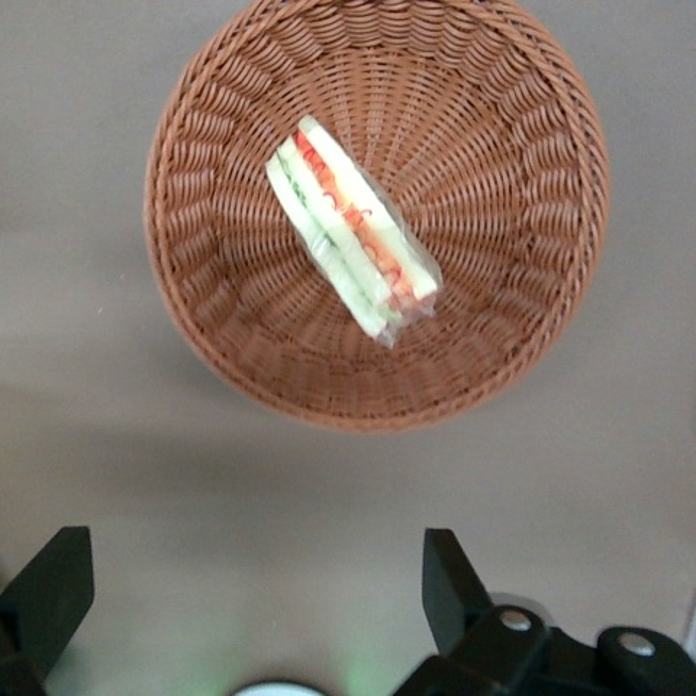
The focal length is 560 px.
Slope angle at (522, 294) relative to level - 60°
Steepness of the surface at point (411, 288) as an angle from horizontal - 27°
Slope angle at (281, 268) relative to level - 9°
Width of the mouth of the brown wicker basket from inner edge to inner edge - 27 cm
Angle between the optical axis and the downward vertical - 21°
